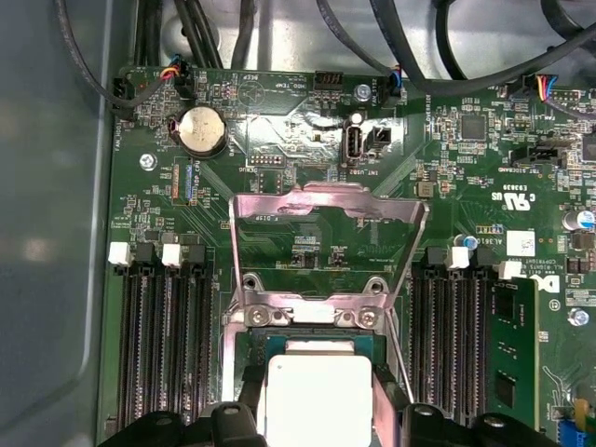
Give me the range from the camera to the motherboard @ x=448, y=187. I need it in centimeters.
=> approximately 16.7 cm
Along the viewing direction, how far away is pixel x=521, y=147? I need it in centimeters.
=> approximately 16.7 cm
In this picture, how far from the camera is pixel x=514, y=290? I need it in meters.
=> approximately 0.143 m
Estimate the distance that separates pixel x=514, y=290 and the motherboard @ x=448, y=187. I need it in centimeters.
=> approximately 5.1 cm
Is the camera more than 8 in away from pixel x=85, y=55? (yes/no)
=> no
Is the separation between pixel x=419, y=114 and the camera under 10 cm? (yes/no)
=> no
